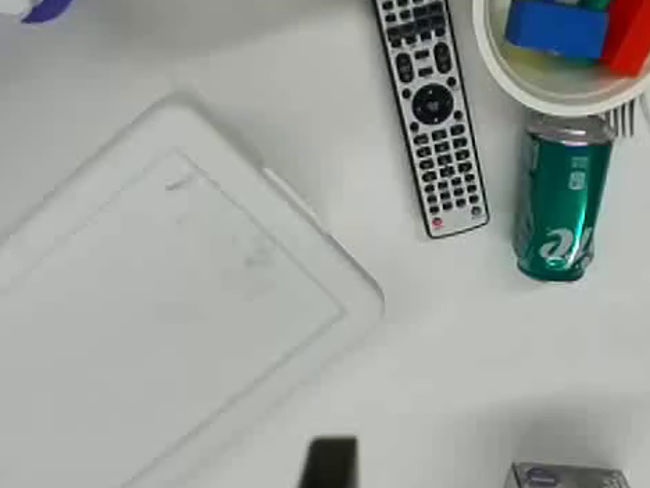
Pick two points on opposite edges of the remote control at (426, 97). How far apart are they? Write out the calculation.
True span ≈ 5.0 cm
Edges: (396, 104), (464, 89)
Span in pixels = √((464 − 396)² + (104 − 89)²) = 70 px
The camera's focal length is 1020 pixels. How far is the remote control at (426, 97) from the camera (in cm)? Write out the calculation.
Distance from the camera = focal length × true span / span in pixels = 1020 × 5.0 / 70 = 72.9 cm
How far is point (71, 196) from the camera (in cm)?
61.1
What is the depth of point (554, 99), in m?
0.711
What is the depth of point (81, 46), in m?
0.685
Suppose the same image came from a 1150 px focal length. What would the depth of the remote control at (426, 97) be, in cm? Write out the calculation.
Distance from the camera = focal length × true span / span in pixels = 1150 × 5.0 / 70 = 82.1 cm
